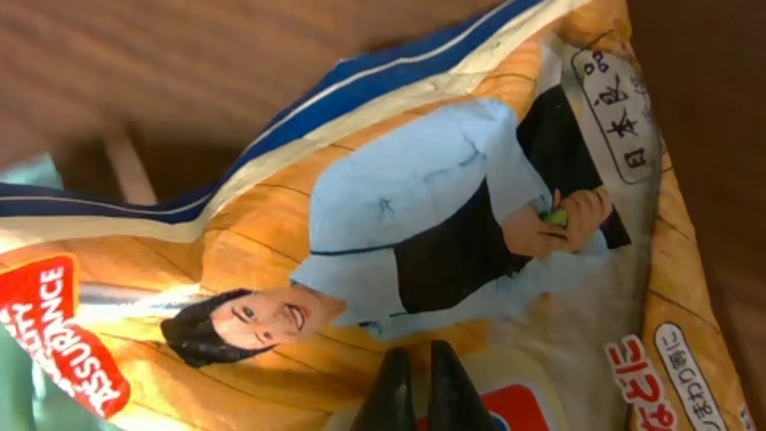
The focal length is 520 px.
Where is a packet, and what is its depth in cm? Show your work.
Pixel: (446, 205)
Opposite edges: (77, 397), (687, 218)
Span in pixels = sqrt((687 - 77)^2 + (397 - 218)^2) = 636 px
Physical span: about 10.6 cm
Depth = focal length * physical span / span in pixels = 520 * 10.6 / 636 = 8.7 cm
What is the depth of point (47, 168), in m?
0.119
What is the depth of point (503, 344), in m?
0.091
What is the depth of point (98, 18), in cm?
11.9
